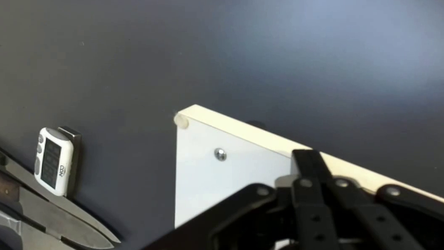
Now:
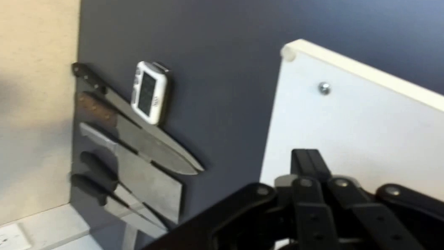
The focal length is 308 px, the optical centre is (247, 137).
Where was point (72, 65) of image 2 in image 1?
out of view
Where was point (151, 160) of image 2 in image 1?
[61, 237]
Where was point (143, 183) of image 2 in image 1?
out of view
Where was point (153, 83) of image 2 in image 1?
[58, 150]
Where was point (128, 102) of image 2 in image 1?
[31, 173]
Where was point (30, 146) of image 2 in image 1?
out of view
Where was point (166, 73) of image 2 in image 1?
[73, 138]
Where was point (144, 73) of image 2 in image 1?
[47, 140]
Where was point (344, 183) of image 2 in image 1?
on the gripper
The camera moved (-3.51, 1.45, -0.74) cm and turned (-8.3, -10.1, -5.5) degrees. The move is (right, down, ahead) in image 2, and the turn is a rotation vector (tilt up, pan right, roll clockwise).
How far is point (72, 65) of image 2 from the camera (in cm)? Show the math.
In image 1: out of view, so can't triangulate
Depth by eye ≈ 58.8 cm
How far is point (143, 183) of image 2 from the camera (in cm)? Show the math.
In image 1: out of view, so can't triangulate
Depth by eye ≈ 52.5 cm
